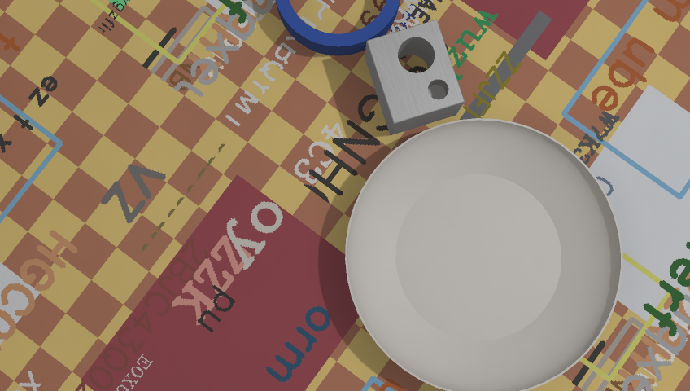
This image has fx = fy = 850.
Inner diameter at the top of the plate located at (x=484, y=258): 8 inches
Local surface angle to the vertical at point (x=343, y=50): 1°
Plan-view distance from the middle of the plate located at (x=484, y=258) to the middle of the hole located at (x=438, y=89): 5 inches
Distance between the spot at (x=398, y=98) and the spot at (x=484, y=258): 5 inches
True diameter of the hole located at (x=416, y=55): 1 inch
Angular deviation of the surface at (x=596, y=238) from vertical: 58°
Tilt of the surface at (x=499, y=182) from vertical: 90°
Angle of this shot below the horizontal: 83°
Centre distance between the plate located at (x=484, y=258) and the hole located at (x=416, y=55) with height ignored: 6 inches
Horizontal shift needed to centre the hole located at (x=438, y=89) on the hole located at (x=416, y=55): 1 inch
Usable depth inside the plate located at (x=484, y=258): 1 inch
